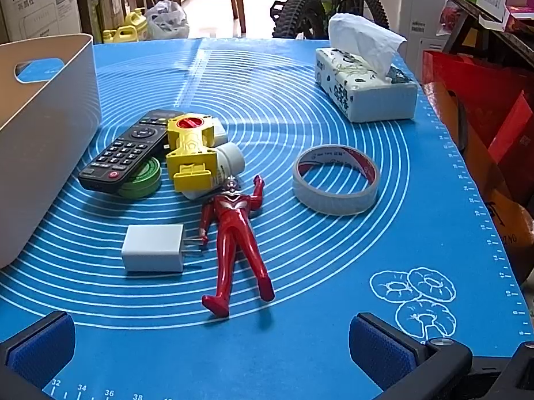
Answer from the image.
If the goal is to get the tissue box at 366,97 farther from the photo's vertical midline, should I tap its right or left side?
left
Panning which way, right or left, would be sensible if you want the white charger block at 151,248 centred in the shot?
left
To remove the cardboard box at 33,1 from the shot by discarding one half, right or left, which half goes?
left
